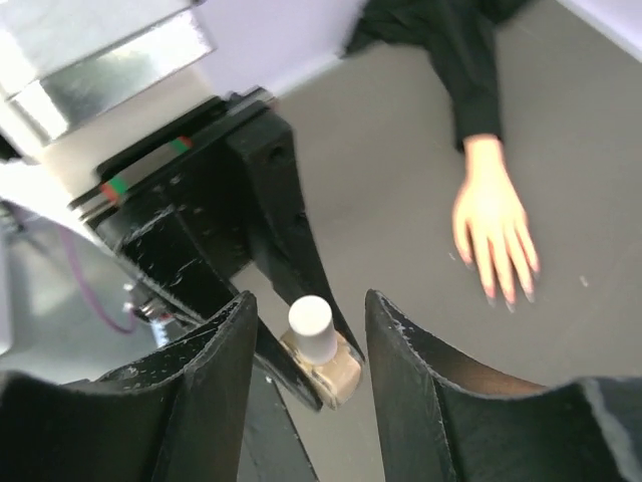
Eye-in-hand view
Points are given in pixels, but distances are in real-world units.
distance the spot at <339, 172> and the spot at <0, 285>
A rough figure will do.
57 cm
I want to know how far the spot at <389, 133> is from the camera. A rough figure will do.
63 cm
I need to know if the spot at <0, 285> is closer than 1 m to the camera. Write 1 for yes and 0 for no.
1
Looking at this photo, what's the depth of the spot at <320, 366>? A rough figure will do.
16 cm
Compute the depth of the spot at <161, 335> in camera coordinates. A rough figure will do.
56 cm
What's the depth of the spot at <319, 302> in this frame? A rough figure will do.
14 cm
